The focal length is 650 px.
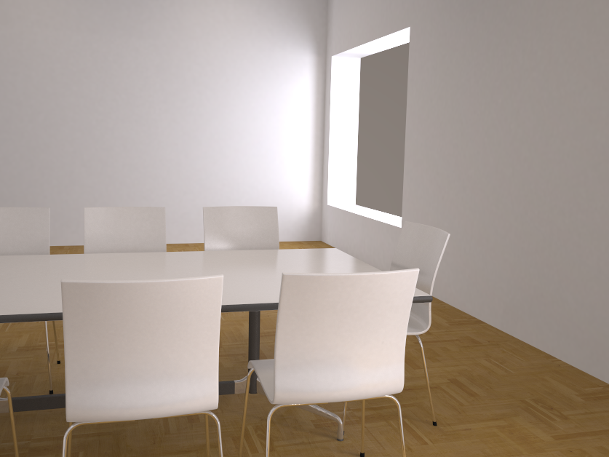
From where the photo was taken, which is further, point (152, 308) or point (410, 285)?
point (410, 285)

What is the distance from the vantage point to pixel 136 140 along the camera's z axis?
8.01 meters

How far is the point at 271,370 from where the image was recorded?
245cm

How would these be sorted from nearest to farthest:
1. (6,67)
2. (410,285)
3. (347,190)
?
(410,285) < (6,67) < (347,190)

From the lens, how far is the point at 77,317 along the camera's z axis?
1902 millimetres

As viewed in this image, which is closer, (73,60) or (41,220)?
(41,220)

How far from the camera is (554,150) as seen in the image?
4162 millimetres

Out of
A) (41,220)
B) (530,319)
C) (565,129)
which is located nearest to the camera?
(41,220)

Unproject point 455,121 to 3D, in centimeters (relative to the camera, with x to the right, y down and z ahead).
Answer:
(125, -88, 536)

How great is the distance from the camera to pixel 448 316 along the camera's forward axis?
5131mm

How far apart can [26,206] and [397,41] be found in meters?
4.78

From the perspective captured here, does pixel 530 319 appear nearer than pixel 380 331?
No

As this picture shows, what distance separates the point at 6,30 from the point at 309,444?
6606 mm

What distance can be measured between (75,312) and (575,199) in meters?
3.17

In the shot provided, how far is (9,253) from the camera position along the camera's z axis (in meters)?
3.65

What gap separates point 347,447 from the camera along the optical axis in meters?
2.88

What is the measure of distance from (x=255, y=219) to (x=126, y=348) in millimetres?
2163

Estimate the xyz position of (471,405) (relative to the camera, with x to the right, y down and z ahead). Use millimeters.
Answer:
(865, 920, 3377)

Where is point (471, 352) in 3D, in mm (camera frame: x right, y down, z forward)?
(1092, 810, 4240)

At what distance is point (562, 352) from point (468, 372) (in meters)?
0.71

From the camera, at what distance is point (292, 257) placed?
3475 millimetres

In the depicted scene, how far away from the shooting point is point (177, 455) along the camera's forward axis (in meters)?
2.76

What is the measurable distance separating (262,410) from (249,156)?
219 inches
